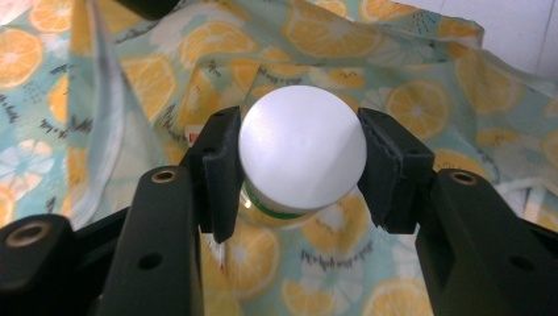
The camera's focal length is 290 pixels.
Prompt: Check if point column 353, row 203 is closer to camera than the white-capped bottle at pixel column 300, row 148. Reply YES or NO.
Response: NO

Prompt: hey which is further back, point column 40, row 204 or point column 332, row 156
Response: point column 40, row 204

Prompt: Along the viewing direction, how far away is point column 457, row 15? In millimetres, please. Leave out the unit.
Response: 265

Prompt: How far is point column 395, row 274 away from the white-capped bottle at pixel column 300, row 148? In millimetres, please. Leave out the unit.
Response: 143

Prompt: From the viewpoint of this shot, is point column 395, row 274 under 100 millimeters away? Reply YES or NO.
Response: NO

Prompt: What is the distance between the camera and point column 15, row 195? In millimetres, please. Leave out the unit.
Response: 187

Prompt: From the viewpoint of this shot, is point column 246, row 260 under 300 millimeters away? Reply YES or NO.
Response: YES

Prompt: Can you measure point column 457, row 15 to point column 353, row 203? In millimetres, please. Leave out the unit.
Response: 212

